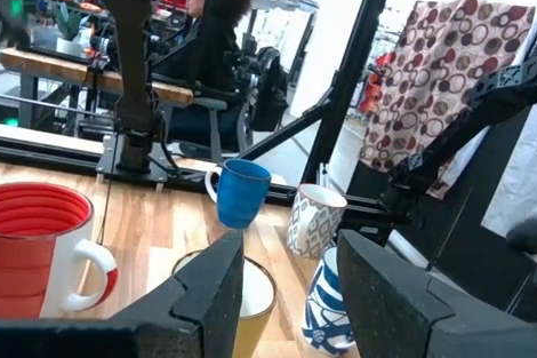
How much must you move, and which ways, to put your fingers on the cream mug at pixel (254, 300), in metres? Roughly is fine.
0.02 to the left; 0.14 down; 0.16 forward
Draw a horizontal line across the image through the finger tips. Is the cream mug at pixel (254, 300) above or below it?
below
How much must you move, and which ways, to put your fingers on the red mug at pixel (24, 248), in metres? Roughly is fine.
0.17 to the left; 0.07 down; 0.12 forward
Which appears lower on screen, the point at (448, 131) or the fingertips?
the fingertips
